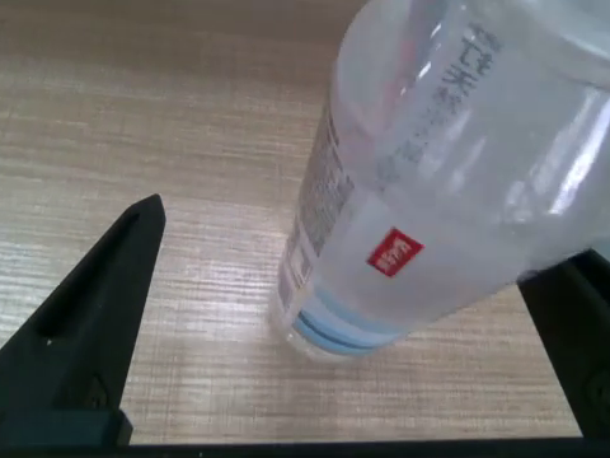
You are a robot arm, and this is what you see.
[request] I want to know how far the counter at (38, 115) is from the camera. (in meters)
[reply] About 0.233m.
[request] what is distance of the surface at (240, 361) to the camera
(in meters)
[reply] About 0.203m.
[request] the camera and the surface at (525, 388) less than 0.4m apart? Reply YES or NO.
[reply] YES.
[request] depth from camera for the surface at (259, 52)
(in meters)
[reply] About 0.291m.
